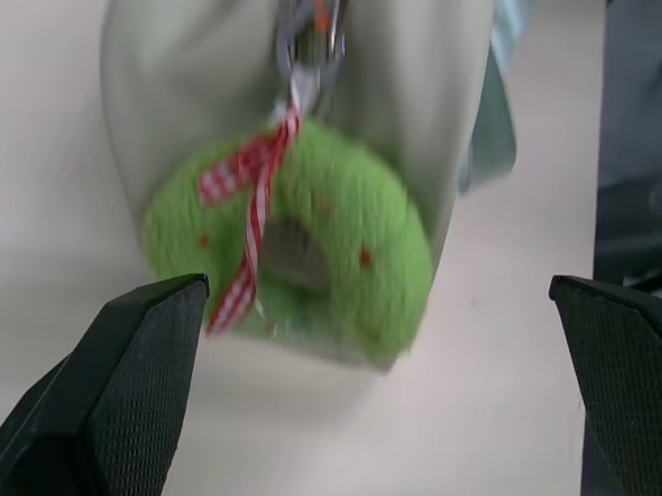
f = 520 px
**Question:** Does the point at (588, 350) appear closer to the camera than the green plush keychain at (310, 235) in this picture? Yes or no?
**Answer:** yes

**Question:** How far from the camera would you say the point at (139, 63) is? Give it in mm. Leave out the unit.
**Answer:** 127

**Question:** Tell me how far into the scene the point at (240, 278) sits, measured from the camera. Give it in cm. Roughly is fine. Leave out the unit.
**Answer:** 12

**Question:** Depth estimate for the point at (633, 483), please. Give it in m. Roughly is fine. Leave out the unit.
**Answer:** 0.07

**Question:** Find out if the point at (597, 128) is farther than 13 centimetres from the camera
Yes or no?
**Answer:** yes

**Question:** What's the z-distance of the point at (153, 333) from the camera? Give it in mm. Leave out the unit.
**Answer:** 77

